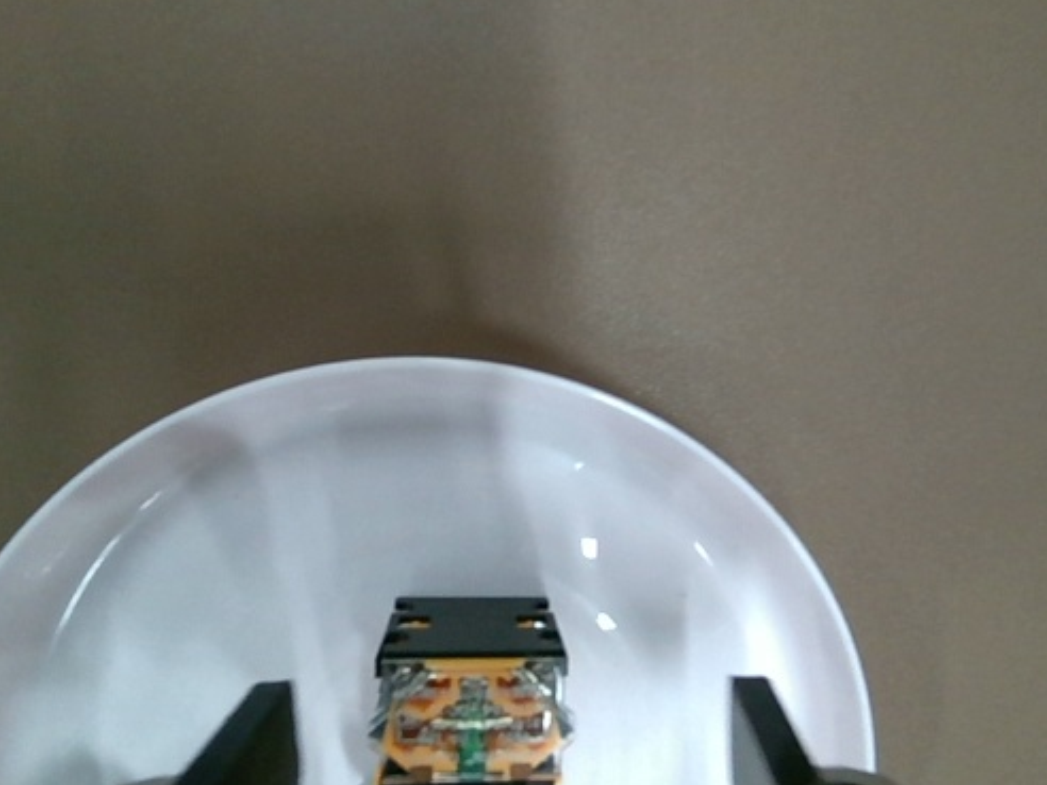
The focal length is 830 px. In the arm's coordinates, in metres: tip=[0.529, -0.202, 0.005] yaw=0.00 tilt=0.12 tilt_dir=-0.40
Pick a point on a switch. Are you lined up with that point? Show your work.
Switch: pixel (467, 728)
Spot straight below the gripper: (512, 700)
Error right in the picture ≈ -0.009 m
Error up in the picture ≈ 0.005 m, after correcting for the viewing angle (in raw pixels, the point is below the landing spot)
Picture right, in the arm's axes = (cos(yaw), sin(yaw)) = (cos(0.00), sin(0.00)) = (1.000, 0.000)
Picture up, in the arm's axes = (-sin(yaw), cos(yaw)) = (0.000, 1.000)
Move = error right · picture right + error up · picture up = -0.009 · (1.000, 0.000) + 0.005 · (0.000, 1.000) = (-0.009, 0.005) m
Goal = tip + move = (0.529, -0.202) + (-0.009, 0.005) = (0.520, -0.197) m
Length of the move = √((-0.009)² + 0.005²) = 0.010 m
Lined up (within 0.02 m)? 0.010 < 0.02, so yes
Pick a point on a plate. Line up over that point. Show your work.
Plate: pixel (201, 473)
Spot straight below the gripper: (512, 700)
Error right in the picture ≈ -0.058 m
Error up in the picture ≈ 0.048 m
Picture right, in the arm's axes = (cos(yaw), sin(yaw)) = (cos(0.00), sin(0.00)) = (1.000, 0.000)
Picture up, in the arm's axes = (-sin(yaw), cos(yaw)) = (0.000, 1.000)
Move = error right · picture right + error up · picture up = -0.058 · (1.000, 0.000) + 0.048 · (0.000, 1.000) = (-0.058, 0.048) m
Goal = tip + move = (0.529, -0.202) + (-0.058, 0.048) = (0.471, -0.154) m
Length of the move = √((-0.058)² + 0.048²) = 0.075 m
Already lined up (within 0.02 m)? 0.075 ≥ 0.02, so no
